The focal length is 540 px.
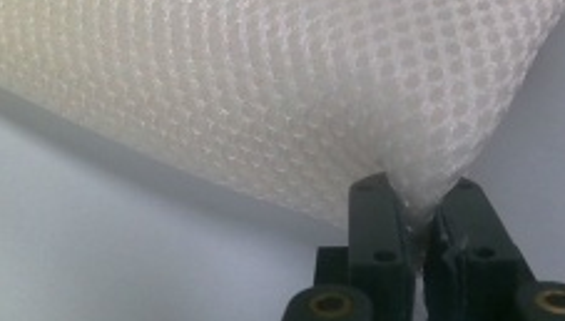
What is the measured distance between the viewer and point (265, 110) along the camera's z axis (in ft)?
0.369

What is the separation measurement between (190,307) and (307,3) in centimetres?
8.0

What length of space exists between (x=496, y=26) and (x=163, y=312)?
4.07 inches

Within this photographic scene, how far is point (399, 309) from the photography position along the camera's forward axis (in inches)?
2.86

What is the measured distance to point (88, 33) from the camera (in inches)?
5.15

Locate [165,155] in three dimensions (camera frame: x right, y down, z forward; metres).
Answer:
(-0.029, -0.001, 0.141)

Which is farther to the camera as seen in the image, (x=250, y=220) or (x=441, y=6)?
(x=250, y=220)

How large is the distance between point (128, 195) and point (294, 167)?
6.3 cm

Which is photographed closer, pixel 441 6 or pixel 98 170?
pixel 441 6

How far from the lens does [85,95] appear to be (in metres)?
0.140

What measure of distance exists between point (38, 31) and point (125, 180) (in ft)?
0.148

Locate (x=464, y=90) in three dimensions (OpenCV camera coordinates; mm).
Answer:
(33, -13, 96)

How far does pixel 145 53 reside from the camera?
12.3 centimetres

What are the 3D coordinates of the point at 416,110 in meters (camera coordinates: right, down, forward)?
(0.024, -0.009, 0.096)

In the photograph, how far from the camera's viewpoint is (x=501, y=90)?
3.87 inches

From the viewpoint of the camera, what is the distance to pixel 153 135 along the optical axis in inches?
5.36

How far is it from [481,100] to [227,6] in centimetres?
5.4

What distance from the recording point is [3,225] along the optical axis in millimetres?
159

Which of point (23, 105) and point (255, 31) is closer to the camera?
point (255, 31)

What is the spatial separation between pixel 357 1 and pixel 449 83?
0.027 meters

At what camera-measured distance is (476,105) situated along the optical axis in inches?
3.77
